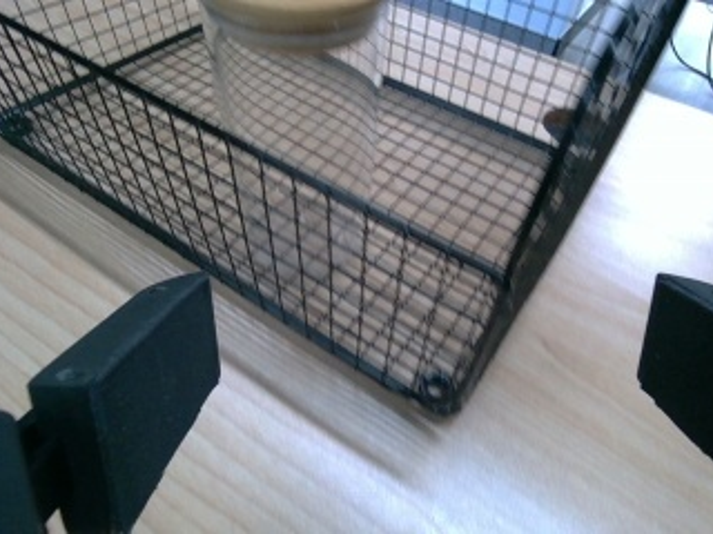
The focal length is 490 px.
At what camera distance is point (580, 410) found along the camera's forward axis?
20.6 centimetres

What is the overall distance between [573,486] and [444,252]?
126mm

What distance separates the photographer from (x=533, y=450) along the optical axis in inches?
7.69

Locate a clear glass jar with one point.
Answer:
(297, 101)

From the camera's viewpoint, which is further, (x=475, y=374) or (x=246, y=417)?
(x=246, y=417)

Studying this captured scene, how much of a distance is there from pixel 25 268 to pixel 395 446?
0.200 meters

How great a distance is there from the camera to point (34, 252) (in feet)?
0.834

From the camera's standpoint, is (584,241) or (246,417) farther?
(584,241)

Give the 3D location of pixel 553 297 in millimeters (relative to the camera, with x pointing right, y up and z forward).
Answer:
(101, -15, 243)

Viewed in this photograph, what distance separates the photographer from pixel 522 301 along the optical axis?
0.235 metres

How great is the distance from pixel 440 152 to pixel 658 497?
0.711ft

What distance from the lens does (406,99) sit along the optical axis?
1.136 feet

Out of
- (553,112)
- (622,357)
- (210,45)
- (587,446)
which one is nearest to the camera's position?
(210,45)

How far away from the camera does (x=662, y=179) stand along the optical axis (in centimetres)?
30.2

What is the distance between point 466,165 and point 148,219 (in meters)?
0.188

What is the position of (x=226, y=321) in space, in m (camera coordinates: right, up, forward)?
(-0.061, -0.026, 0.231)

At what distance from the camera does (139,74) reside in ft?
1.153

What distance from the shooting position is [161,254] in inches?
10.02
